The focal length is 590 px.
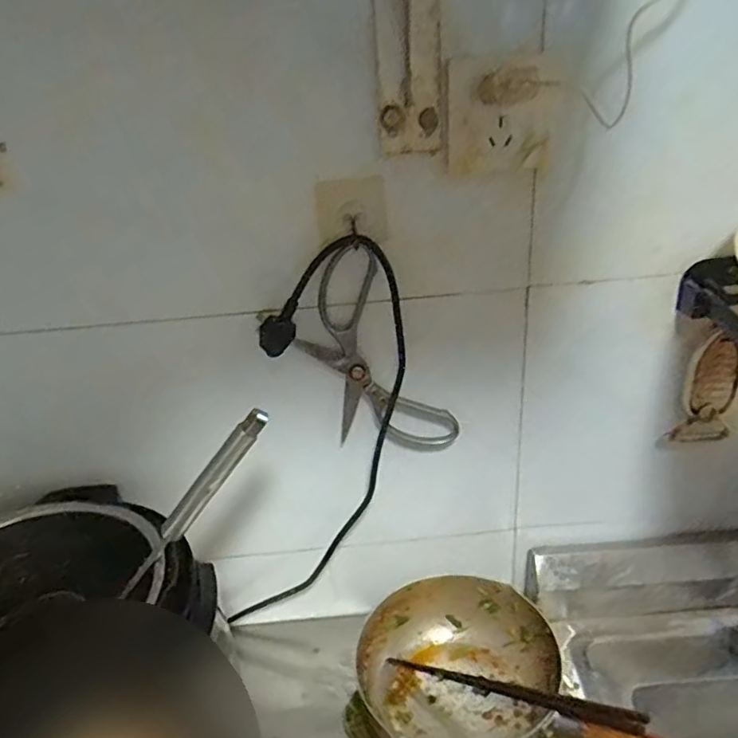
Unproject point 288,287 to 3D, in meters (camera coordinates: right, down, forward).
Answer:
(-0.072, -0.072, 0.521)

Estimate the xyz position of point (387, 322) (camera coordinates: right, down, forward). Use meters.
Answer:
(0.017, -0.043, 0.536)

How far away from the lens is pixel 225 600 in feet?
2.199

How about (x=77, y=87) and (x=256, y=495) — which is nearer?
(x=77, y=87)

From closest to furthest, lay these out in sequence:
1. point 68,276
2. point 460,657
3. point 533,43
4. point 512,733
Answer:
point 533,43 → point 68,276 → point 512,733 → point 460,657

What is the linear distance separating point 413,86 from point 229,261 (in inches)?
8.23

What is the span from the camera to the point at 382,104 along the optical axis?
0.461 meters

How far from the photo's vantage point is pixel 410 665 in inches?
24.67

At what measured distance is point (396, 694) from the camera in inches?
24.16

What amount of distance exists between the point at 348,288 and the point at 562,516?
0.372 m

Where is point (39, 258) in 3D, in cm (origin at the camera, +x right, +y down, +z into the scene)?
(-28.8, -9.6, 51.3)

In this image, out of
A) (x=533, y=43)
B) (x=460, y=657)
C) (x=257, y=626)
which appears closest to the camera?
(x=533, y=43)

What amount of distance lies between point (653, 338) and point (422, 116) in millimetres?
284

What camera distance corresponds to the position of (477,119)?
1.519ft

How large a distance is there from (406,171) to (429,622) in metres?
0.497

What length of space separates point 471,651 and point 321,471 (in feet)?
0.883

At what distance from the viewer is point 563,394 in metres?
0.593

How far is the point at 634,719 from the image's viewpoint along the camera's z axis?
47.5cm

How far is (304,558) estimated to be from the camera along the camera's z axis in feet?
2.171

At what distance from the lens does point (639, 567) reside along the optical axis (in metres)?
0.670

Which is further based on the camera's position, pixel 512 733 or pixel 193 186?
pixel 512 733

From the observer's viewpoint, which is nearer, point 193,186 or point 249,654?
point 193,186

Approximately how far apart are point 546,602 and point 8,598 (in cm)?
55.9
